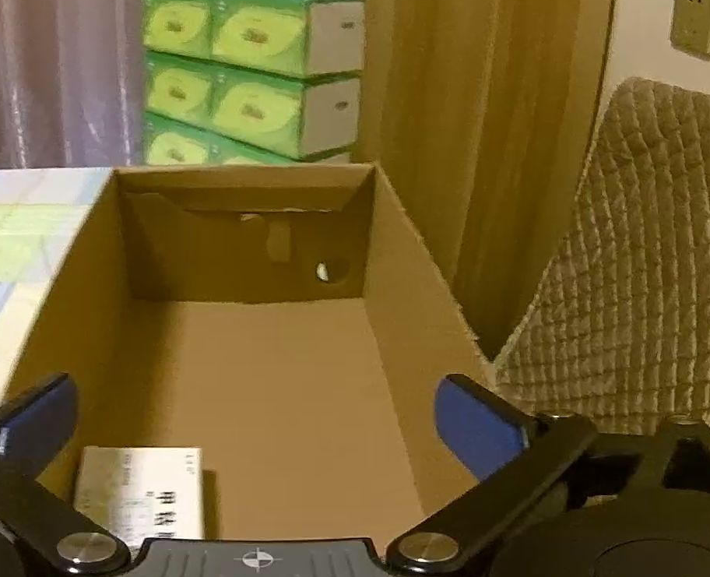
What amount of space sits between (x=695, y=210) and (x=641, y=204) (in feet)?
0.324

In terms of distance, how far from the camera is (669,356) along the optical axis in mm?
607

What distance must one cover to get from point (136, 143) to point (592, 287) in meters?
1.287

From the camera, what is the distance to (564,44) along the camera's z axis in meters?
0.773

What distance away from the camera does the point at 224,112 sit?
1.974ft

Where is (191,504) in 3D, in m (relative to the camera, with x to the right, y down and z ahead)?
(-0.086, 0.121, 0.298)

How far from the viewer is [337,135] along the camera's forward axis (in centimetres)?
60.0

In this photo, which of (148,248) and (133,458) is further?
(148,248)

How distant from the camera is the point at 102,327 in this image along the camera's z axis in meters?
0.384

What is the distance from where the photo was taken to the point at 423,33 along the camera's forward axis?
0.722m

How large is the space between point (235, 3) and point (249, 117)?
0.121m

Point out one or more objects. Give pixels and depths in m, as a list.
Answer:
- white carton [142,493]: 0.300 m
- open cardboard box [72,294]: 0.318 m
- quilted cover [672,248]: 0.618 m

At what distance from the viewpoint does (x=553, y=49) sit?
77.6cm

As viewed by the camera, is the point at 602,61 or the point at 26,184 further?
the point at 602,61

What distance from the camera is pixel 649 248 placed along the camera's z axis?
65.8cm

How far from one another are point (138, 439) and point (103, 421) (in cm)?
3.0

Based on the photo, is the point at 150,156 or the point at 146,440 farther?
the point at 150,156

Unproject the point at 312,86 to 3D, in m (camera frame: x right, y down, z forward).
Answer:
(-0.037, -0.193, 0.535)
